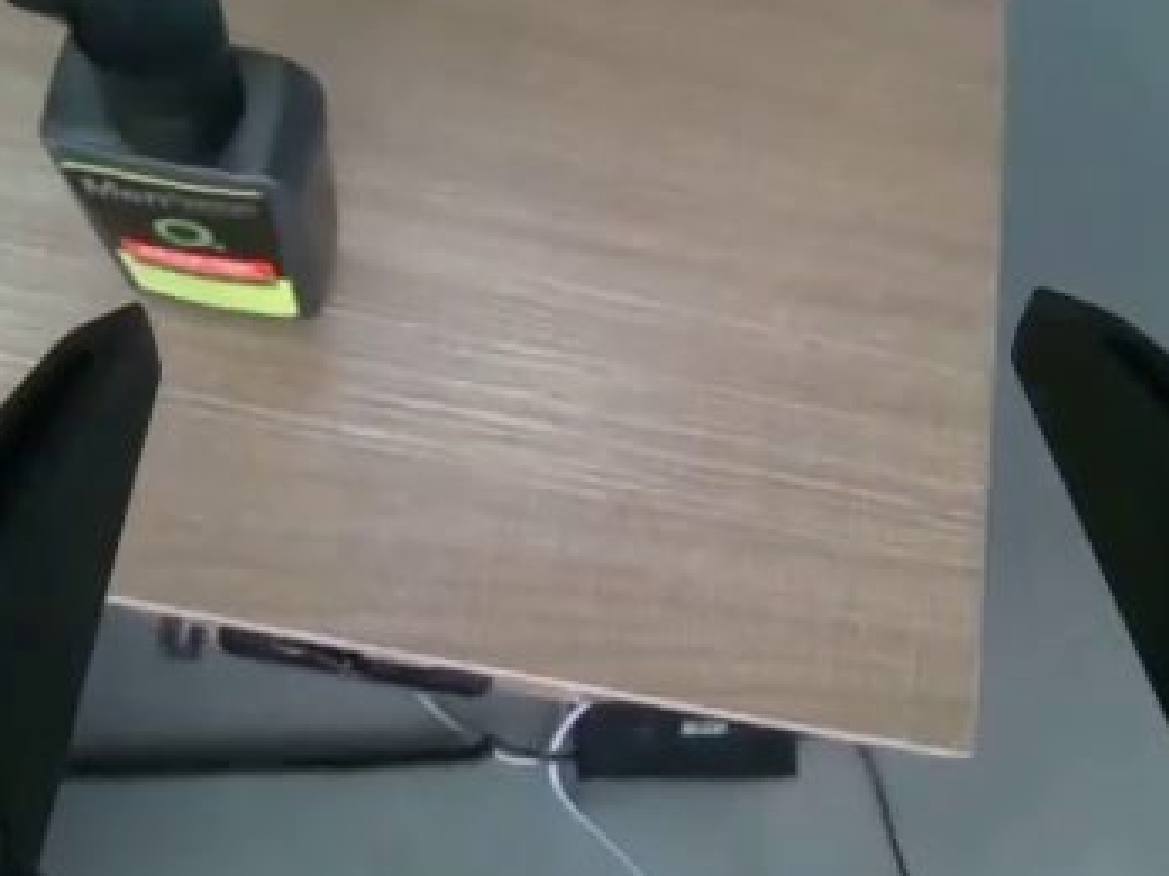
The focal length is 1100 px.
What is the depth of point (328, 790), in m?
0.994
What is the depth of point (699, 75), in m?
0.395
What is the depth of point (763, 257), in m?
0.378
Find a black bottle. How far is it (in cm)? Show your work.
Pixel: (180, 112)
Edge pixels: (47, 151), (325, 124)
Apparent size = sqrt((325 - 47)^2 + (151 - 124)^2) = 279 px
True size ≈ 6.7 cm
Depth = focal length * true size / apparent size = 1100 * 6.7 / 279 = 26.4 cm
